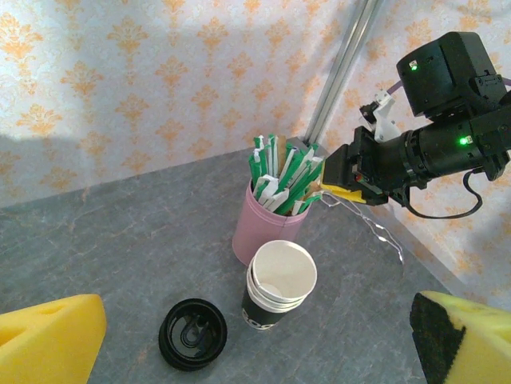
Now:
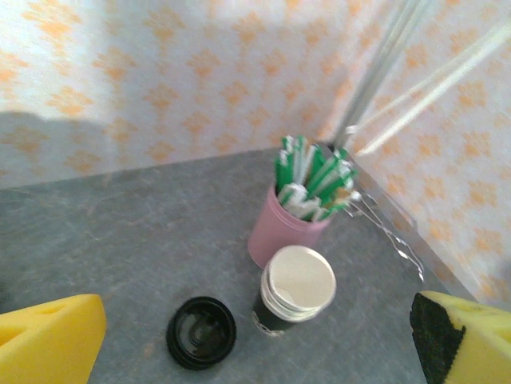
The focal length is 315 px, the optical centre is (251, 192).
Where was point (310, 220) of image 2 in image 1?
[289, 214]
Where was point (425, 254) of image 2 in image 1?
[403, 236]
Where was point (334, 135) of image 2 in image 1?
[308, 131]
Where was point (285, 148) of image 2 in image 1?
[258, 147]
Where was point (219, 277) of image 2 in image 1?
[207, 278]
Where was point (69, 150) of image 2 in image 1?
[45, 168]
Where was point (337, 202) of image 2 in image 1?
[313, 194]
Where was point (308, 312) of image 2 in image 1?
[295, 302]
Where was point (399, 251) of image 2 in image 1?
[378, 236]
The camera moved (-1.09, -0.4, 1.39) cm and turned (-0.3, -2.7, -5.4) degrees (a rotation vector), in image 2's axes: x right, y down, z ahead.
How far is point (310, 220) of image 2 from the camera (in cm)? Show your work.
Match in image 1: (289, 214)
Lens distortion: small
Corrected for the turn = (289, 214) rotated by (0.3, 2.7, 5.4) degrees = (302, 217)
Shift in x = 302 − 310 = -8 px, too small to triangulate
Estimated depth ≈ 45.6 cm
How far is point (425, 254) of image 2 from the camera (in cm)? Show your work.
Match in image 1: (403, 236)
Lens distortion: small
Corrected for the turn = (403, 236) rotated by (0.3, 2.7, 5.4) degrees = (417, 251)
Shift in x = 417 − 425 = -8 px, too small to triangulate
Estimated depth ≈ 71.1 cm
